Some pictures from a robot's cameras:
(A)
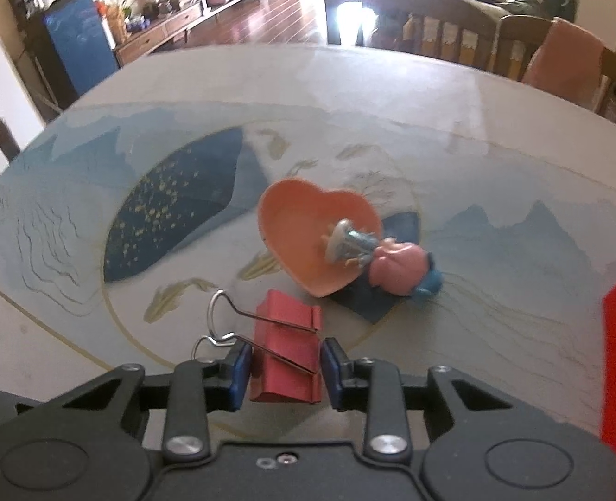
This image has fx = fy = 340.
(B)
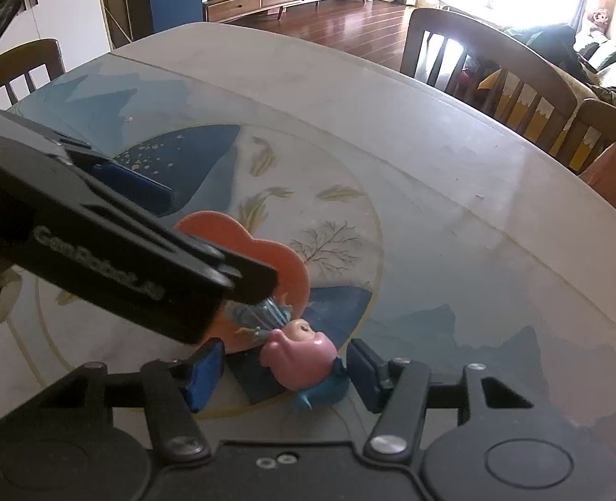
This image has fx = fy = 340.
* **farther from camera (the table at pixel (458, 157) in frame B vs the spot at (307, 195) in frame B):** the table at pixel (458, 157) in frame B
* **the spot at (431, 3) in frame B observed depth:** 338.9 cm
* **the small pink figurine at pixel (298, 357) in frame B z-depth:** 14.6 cm
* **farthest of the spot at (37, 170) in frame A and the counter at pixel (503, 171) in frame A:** the spot at (37, 170) in frame A
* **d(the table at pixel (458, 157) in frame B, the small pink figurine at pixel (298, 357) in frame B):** 24.6 cm
